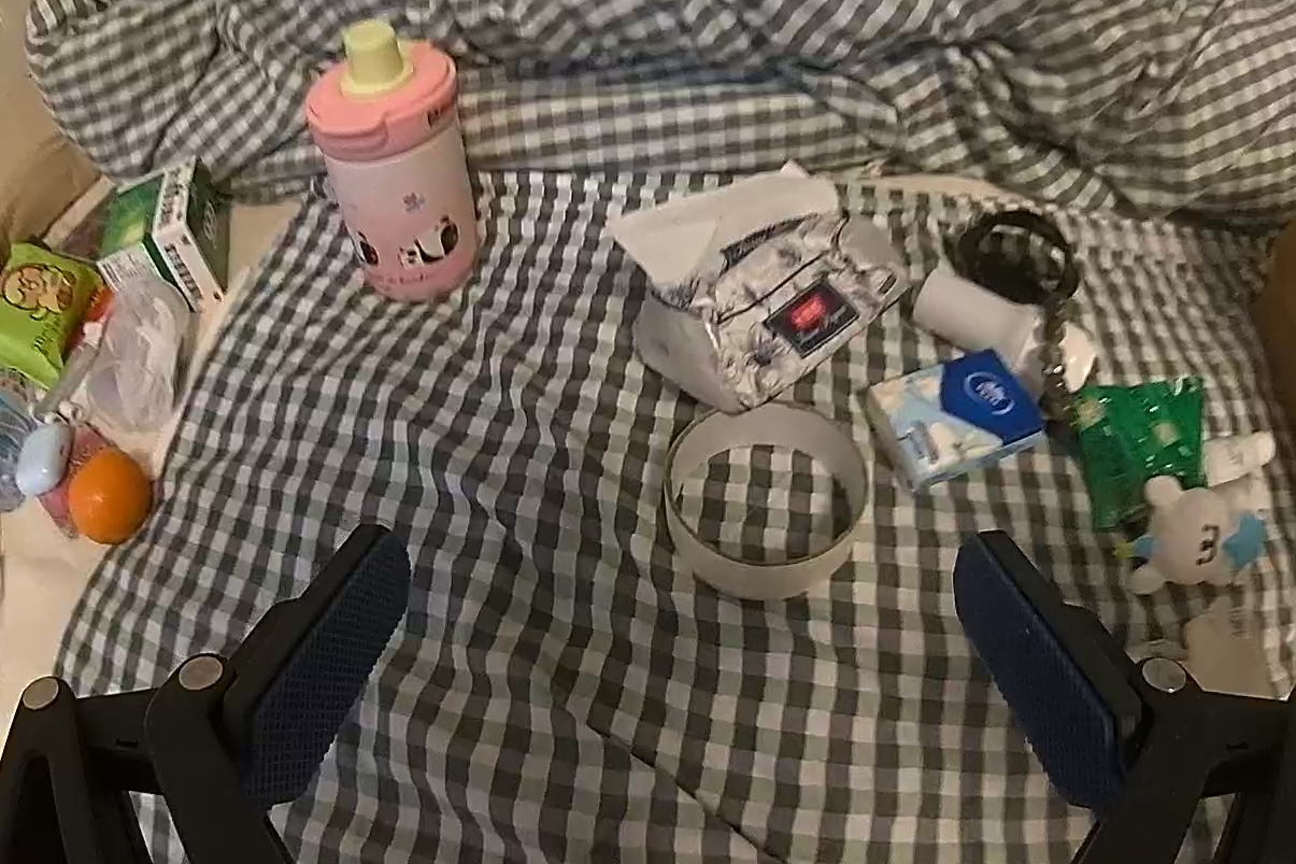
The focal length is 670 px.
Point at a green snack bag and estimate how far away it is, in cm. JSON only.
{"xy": [1138, 435], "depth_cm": 25.2}
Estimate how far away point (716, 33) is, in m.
0.357
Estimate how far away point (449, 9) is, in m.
0.362
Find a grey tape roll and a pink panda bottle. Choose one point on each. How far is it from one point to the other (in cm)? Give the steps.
Grey tape roll: pixel (780, 425), depth ≈ 28.9 cm
Pink panda bottle: pixel (385, 119), depth ≈ 28.2 cm
Offset in the image plane ≈ 23.3 cm
Depth offset = 28.9 - 28.2 = 0.7 cm
Total distance = √(offset in the image plane² + depth offset²) = √(23.3² + 0.7²) = 23.3 cm
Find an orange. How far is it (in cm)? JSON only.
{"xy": [123, 483], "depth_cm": 25.6}
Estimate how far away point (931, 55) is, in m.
0.379
